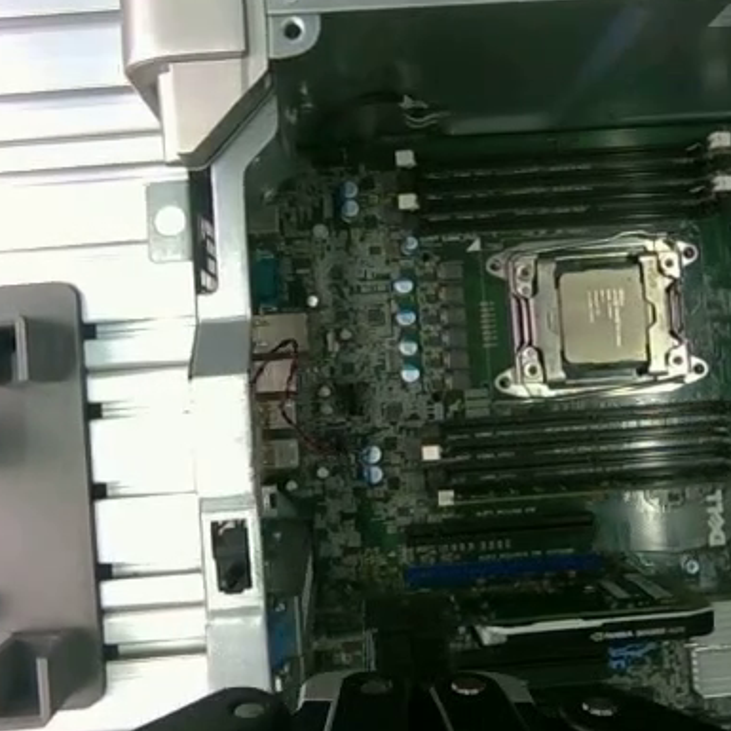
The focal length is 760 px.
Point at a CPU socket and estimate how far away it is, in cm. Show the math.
Location: (597, 310)
Endpoints: (512, 323), (680, 310)
Apparent span = √((680 − 512)² + (323 − 310)²) = 169 px
Physical span ≈ 8.0 cm
Distance = focal length × physical span ÷ apparent span = 760 × 8.0 ÷ 169 = 36.0 cm
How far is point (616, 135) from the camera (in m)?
0.361
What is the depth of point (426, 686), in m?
0.124
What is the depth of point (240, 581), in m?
0.203
